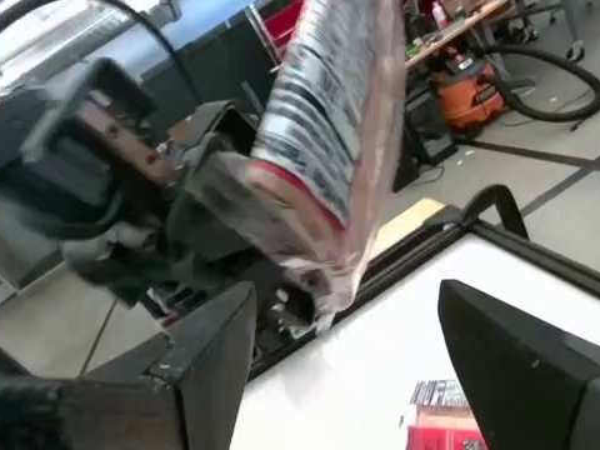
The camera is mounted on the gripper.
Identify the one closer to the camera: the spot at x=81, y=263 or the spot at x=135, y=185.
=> the spot at x=135, y=185
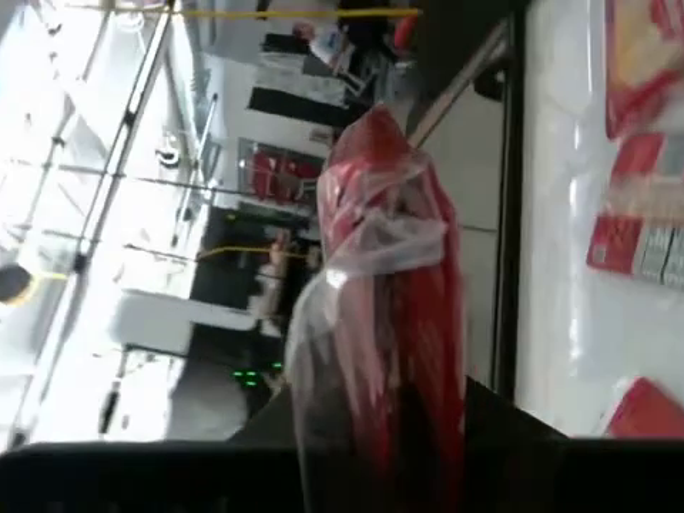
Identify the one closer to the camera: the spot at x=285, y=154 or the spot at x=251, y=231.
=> the spot at x=251, y=231
